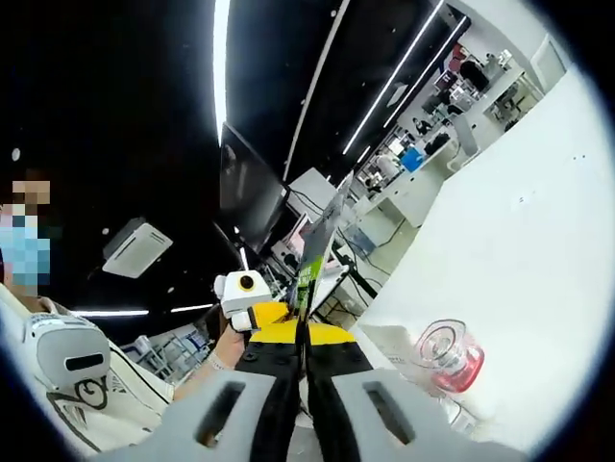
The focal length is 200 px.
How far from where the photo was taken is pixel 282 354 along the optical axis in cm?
7.4

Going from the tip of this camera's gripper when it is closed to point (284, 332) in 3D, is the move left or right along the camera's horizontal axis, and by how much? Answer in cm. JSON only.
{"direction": "left", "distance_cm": 2.2}

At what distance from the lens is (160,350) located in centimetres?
341.7

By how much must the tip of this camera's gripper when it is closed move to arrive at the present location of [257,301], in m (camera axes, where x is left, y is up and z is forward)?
(0.084, -0.051, 0.163)

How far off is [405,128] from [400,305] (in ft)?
18.95

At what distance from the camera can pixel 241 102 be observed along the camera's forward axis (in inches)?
78.67

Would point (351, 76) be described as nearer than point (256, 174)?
No

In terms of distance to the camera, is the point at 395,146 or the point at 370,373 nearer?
the point at 370,373

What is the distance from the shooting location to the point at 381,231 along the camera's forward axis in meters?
3.46

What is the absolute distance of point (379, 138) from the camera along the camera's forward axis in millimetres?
5099

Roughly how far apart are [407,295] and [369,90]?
4.57m

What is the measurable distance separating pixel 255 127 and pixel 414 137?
14.316 ft

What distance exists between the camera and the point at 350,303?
2.07 m

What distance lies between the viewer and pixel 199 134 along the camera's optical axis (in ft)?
6.12

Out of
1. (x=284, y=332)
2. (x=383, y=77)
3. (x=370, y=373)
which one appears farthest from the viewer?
(x=383, y=77)

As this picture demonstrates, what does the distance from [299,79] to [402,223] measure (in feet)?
9.75

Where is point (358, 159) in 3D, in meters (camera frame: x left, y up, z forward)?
(-1.489, 1.989, 5.236)

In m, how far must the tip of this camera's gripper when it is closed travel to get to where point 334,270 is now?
0.61

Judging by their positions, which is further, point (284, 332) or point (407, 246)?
point (407, 246)

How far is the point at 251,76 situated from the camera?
175.0 centimetres

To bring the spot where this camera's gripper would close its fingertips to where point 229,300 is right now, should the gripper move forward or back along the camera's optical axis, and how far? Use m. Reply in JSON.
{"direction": "forward", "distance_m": 0.142}

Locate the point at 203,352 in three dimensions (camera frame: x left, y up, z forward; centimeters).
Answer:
(268.6, -320.5, 418.6)

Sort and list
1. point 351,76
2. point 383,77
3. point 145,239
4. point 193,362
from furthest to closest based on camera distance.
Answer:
point 193,362, point 383,77, point 351,76, point 145,239

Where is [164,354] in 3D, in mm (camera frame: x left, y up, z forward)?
(3446, -3031, 3417)

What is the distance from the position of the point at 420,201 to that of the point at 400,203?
14.24 inches

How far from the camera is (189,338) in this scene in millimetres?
4330

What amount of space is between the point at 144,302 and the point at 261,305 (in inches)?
191.81
